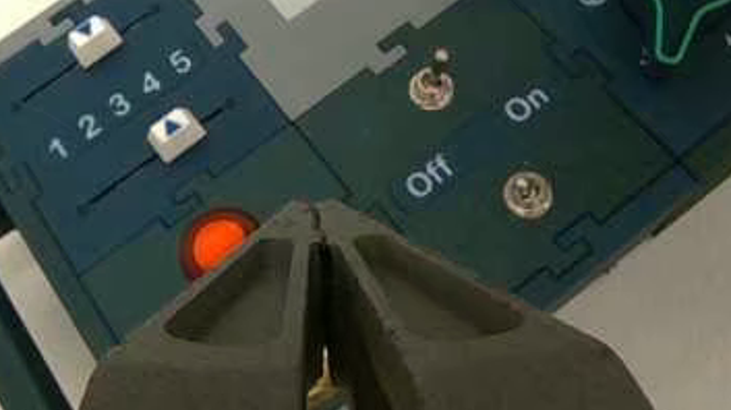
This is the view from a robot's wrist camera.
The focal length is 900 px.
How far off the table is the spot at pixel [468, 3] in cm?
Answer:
8.8 centimetres
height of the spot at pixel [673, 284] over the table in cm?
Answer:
0.0 centimetres
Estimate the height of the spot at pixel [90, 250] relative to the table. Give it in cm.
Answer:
9.0 centimetres
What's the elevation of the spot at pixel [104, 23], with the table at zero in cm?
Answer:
9.9 centimetres
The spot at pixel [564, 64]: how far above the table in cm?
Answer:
8.8 centimetres
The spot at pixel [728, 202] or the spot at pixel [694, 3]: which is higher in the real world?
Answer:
The spot at pixel [694, 3]
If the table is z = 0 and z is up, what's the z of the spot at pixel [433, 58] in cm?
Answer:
8.8 centimetres
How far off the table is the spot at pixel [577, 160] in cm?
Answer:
8.8 centimetres
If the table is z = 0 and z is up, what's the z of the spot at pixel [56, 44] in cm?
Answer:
8.9 centimetres
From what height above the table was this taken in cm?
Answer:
41.2 centimetres
